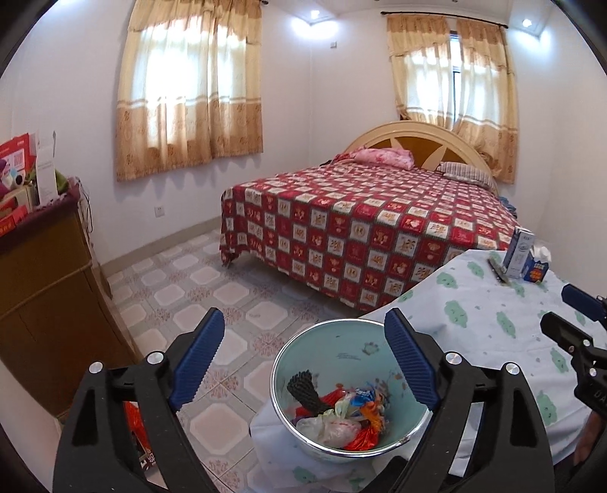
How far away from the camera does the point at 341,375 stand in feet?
1.347

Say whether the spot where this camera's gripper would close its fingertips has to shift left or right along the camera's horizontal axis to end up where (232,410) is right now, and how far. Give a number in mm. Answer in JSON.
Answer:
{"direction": "left", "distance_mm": 274}

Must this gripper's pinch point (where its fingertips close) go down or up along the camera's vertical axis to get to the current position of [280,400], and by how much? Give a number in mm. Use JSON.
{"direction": "down", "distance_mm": 163}

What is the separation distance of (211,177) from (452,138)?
2607 mm

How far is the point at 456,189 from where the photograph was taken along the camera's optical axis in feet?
4.873

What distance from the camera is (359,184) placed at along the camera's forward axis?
4.351 feet

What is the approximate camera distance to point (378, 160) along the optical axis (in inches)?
86.21

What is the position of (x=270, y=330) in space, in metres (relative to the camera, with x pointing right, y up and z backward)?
(-0.169, -0.406, -1.123)

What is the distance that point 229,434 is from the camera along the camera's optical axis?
2.020 ft

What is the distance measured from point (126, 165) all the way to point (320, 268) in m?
1.592

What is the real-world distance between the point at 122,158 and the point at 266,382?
1.758 meters

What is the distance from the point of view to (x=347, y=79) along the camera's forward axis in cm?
243.7

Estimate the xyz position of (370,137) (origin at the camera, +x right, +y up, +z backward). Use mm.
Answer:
(821, 1387, -2594)

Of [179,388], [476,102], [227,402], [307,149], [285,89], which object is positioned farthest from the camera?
[307,149]

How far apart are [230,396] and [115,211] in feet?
5.273

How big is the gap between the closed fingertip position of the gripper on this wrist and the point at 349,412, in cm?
31.0

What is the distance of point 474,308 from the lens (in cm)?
34.6

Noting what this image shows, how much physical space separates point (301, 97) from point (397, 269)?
2793mm

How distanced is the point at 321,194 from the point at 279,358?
35.24 inches

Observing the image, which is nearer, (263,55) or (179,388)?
(179,388)

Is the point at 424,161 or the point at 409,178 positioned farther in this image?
the point at 424,161

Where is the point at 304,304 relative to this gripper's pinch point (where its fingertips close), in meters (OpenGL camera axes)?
(0.001, -0.276, -1.163)

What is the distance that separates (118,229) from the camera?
144.4cm

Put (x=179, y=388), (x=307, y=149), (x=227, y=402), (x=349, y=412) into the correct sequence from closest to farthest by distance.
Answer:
(x=179, y=388) < (x=349, y=412) < (x=227, y=402) < (x=307, y=149)

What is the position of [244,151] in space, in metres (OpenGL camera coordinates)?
(-0.621, 1.017, -2.228)

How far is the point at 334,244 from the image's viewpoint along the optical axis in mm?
1012

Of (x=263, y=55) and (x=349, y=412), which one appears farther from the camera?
(x=263, y=55)
